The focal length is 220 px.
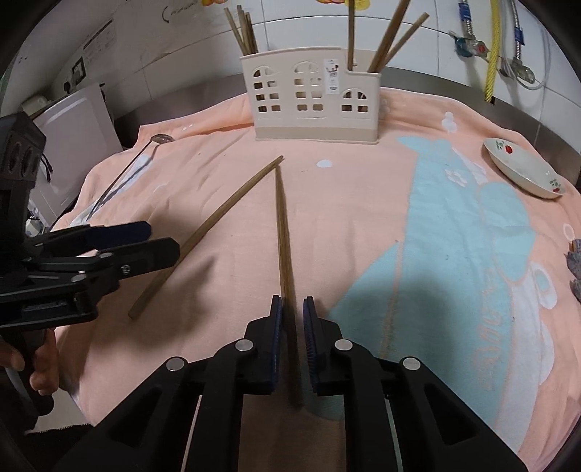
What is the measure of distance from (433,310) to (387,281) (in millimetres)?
37

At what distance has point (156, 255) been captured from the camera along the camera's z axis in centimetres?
11.4

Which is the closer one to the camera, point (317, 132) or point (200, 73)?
point (317, 132)

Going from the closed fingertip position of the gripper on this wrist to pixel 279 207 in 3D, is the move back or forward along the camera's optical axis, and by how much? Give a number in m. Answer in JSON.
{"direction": "forward", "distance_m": 0.065}

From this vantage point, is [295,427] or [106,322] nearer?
[295,427]

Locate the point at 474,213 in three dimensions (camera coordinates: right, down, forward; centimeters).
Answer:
(18.6, -3.4, 16.6)

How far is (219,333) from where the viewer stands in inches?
4.83

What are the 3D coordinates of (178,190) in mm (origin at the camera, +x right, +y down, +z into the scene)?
(-137, -70, 245)

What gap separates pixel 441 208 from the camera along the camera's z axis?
175 mm

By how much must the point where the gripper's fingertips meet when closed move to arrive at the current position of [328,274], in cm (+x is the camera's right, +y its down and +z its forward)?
(2.4, -1.9, 1.5)

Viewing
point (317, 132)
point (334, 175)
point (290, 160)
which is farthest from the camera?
point (317, 132)

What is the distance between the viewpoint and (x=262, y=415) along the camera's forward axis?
89 millimetres

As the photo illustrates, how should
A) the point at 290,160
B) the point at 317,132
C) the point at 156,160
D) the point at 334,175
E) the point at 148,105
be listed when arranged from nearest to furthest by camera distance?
1. the point at 334,175
2. the point at 290,160
3. the point at 317,132
4. the point at 156,160
5. the point at 148,105

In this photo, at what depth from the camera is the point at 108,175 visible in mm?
321

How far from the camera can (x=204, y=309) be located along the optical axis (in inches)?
5.31

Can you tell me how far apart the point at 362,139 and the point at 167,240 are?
283 millimetres

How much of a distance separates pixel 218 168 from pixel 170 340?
0.22 metres

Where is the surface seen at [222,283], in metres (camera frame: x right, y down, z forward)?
(-0.047, 0.025, 0.148)

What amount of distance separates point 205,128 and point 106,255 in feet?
1.29

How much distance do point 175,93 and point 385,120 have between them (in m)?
0.45

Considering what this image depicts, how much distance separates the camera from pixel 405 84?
28.3 cm

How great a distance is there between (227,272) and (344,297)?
82 mm

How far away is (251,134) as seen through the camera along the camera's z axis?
0.35 meters

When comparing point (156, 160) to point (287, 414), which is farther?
point (156, 160)

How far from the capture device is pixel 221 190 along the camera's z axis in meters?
0.23

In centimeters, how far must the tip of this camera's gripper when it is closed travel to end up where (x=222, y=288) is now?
5.0

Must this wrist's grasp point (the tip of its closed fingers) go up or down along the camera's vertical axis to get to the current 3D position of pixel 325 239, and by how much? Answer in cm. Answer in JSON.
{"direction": "up", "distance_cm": 4.2}
